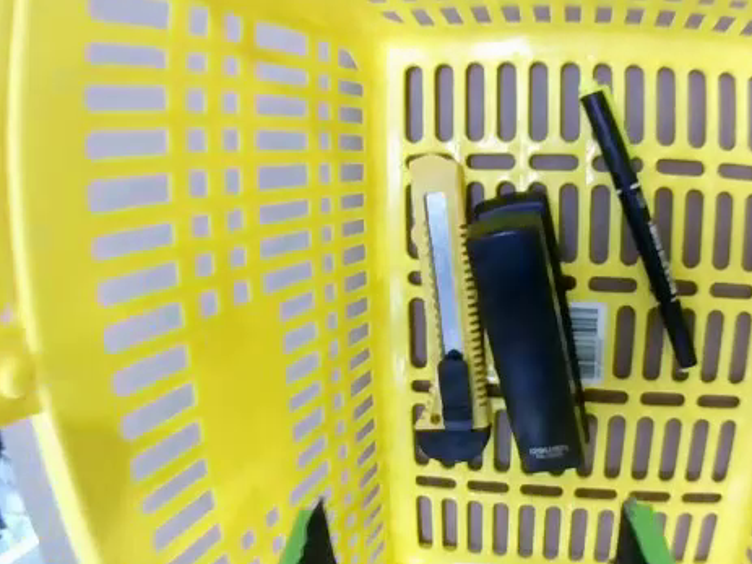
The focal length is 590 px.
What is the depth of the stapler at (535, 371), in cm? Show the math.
Physical span ≈ 12.2 cm
Opposite edges: (502, 204), (555, 471)
Apparent span = √((555 − 502)² + (471 − 204)²) = 272 px
Distance from the camera = focal length × physical span ÷ apparent span = 590 × 12.2 ÷ 272 = 26.5 cm
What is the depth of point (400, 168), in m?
0.270
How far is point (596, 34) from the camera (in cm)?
22.9
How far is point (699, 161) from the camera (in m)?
0.233
